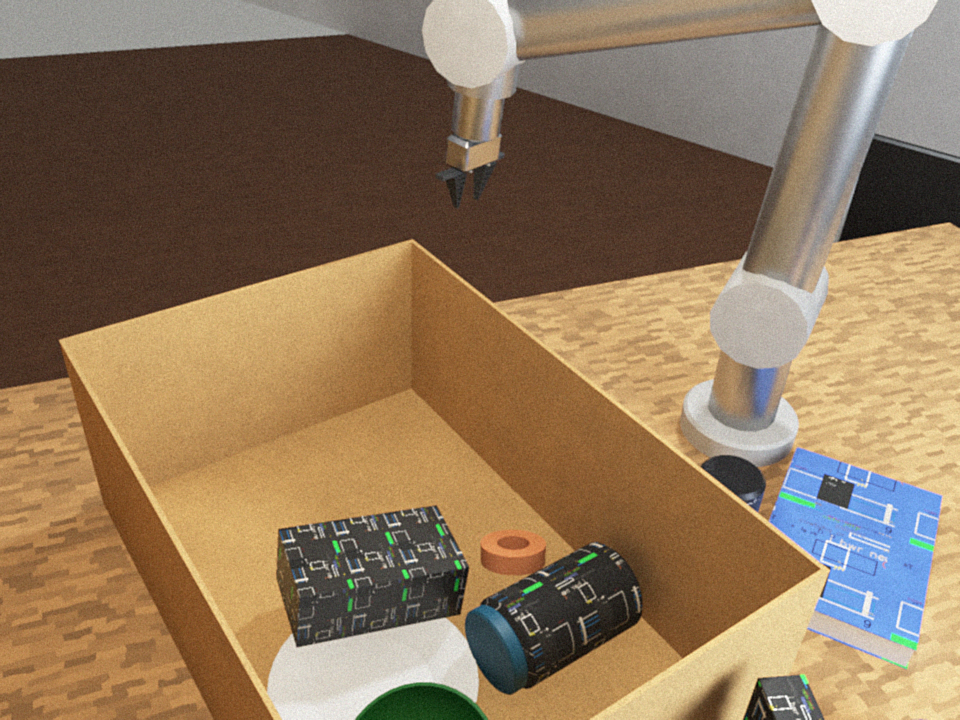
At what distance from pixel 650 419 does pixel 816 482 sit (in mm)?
219

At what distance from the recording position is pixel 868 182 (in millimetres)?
1928

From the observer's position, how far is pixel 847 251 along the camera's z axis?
5.165ft

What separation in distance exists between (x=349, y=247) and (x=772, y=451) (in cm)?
223.8

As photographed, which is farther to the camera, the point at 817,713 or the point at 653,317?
the point at 653,317

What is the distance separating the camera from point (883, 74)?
856 mm

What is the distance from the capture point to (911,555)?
971 mm

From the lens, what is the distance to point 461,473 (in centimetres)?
108.2

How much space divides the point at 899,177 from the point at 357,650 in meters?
1.54

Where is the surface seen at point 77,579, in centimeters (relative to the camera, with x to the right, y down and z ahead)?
(-40.7, 22.2, 93.5)

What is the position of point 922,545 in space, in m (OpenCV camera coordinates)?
(0.471, 0.197, 0.983)

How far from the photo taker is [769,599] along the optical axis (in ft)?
2.48

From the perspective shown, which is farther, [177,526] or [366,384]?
[366,384]

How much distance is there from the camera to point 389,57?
187.44 inches

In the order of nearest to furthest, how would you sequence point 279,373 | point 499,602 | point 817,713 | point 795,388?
1. point 817,713
2. point 499,602
3. point 279,373
4. point 795,388

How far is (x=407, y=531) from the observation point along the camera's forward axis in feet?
2.94

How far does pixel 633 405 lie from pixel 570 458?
288mm
